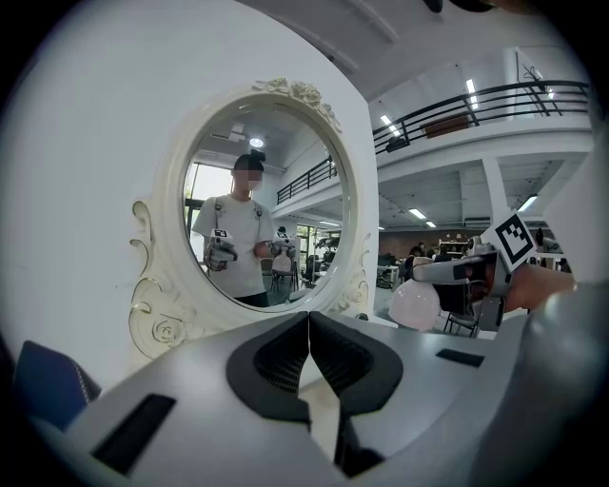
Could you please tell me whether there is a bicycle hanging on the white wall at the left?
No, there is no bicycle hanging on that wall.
Does pixel 285,334 lie farther from the camera than the point near 416,303? (yes/no)
No
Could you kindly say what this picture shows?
It shows a wide-angle view from a gripper facing an ornate oval mirror in a bright, two-level indoor space, with a person reflected in the glass.
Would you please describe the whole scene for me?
A gripper with black fingers points towards an ornate cream-framed oval mirror beside a white wall, and the mirror reflects a person in a light T-shirt. To the right, a hand-held device with a black-and-white square marker is next to a pale pink rounded object. Behind it is a large indoor space with chairs, ceiling lights and an upper level with a dark railing.
